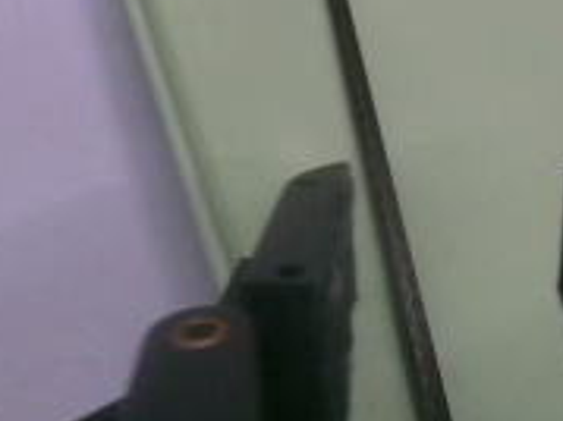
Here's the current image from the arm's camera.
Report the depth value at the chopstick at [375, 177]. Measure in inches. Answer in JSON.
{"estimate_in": 5.9}
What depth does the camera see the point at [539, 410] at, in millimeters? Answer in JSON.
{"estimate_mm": 135}
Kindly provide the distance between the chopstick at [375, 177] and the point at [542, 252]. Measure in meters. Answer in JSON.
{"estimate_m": 0.043}
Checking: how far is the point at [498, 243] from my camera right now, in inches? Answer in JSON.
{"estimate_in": 5.9}
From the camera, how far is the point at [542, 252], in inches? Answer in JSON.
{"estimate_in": 5.9}
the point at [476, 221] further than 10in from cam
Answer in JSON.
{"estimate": false}
